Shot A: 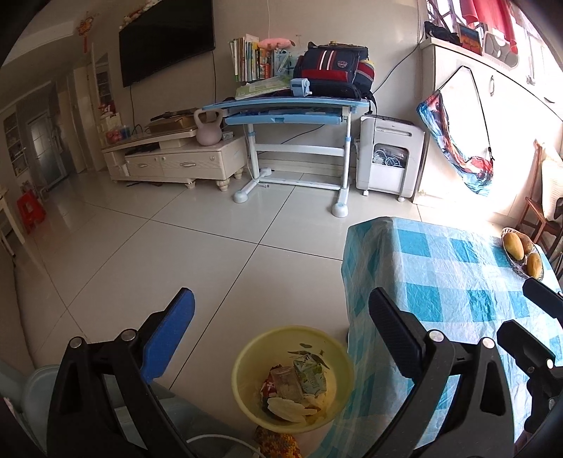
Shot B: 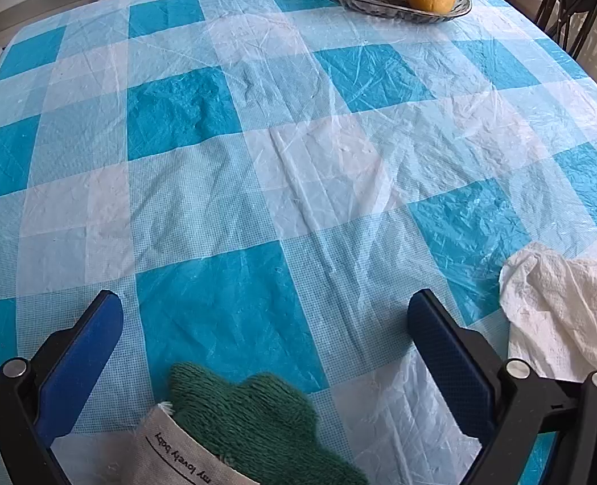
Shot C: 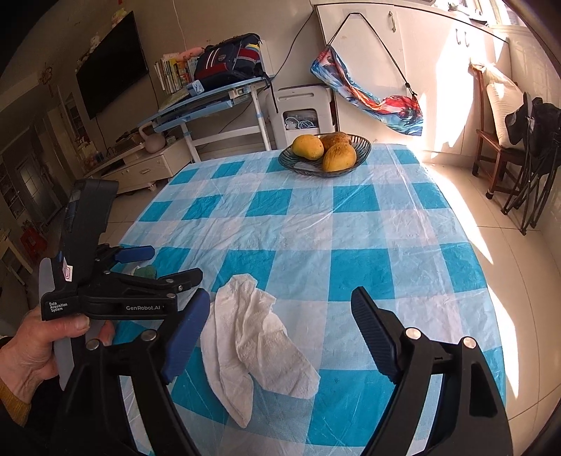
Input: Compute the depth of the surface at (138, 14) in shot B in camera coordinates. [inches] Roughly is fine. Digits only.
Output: 8
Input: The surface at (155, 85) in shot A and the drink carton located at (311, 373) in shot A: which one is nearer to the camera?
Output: drink carton located at (311, 373) in shot A
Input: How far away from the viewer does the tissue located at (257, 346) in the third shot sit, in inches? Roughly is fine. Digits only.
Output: 5
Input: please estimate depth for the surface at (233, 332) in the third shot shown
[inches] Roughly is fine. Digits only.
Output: 6
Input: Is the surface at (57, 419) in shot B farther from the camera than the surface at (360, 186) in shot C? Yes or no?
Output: no
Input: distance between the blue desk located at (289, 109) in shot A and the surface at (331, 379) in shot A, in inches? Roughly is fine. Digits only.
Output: 41
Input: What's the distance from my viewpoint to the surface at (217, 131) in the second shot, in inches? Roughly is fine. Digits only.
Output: 6
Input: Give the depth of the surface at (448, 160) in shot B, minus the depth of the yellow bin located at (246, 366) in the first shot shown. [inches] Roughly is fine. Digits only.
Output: -8
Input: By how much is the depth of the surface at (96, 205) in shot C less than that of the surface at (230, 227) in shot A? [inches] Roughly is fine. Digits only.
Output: 38
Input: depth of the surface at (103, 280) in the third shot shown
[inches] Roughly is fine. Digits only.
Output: 5
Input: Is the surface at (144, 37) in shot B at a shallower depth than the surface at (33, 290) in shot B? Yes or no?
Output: no
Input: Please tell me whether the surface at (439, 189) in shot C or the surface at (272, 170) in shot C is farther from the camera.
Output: surface at (272, 170) in shot C
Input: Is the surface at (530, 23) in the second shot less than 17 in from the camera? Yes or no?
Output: yes
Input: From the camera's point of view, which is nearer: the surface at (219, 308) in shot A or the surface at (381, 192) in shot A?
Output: surface at (219, 308) in shot A
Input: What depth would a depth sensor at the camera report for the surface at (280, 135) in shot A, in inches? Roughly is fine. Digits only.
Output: 54
